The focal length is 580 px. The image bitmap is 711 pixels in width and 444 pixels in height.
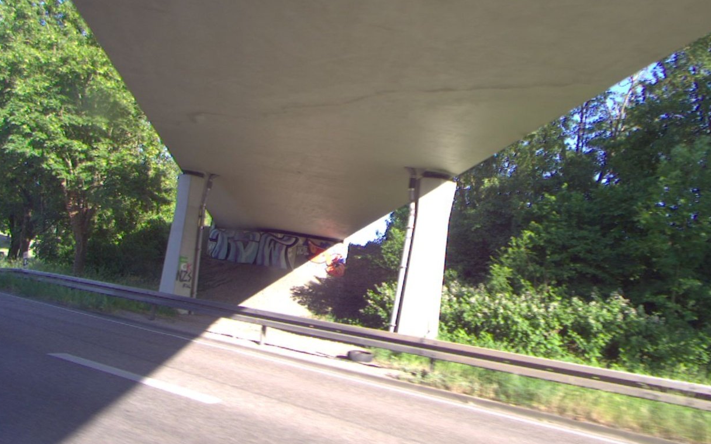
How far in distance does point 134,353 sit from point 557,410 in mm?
6576

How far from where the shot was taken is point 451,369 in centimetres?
1091

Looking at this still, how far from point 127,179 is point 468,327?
13.7 metres

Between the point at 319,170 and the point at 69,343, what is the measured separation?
9.39 meters

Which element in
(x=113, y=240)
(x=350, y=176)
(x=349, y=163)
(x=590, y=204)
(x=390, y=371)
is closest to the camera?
(x=390, y=371)

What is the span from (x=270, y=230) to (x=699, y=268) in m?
23.7

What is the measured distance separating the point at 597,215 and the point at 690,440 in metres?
16.1

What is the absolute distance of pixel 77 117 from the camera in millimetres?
23002

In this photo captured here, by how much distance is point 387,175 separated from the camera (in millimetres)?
16577

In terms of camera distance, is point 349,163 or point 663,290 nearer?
point 349,163

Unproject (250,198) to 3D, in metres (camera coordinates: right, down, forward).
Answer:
(-4.40, -0.92, 24.39)

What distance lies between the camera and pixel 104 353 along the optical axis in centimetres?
868

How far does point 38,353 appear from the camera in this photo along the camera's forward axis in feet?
25.6

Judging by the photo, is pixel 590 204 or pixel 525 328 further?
pixel 590 204

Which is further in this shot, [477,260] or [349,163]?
[477,260]

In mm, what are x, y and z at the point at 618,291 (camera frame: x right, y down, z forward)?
(9223, 2355, 20147)

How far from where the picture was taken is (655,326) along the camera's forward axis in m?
17.1

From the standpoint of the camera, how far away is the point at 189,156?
58.6 feet

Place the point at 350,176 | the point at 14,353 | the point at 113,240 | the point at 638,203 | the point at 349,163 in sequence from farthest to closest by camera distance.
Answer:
the point at 113,240, the point at 638,203, the point at 350,176, the point at 349,163, the point at 14,353

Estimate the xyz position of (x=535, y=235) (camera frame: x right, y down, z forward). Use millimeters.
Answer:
(6929, 502, 22287)

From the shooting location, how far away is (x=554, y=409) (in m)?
8.13

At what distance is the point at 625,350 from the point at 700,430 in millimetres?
10446

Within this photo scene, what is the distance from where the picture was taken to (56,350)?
829 centimetres
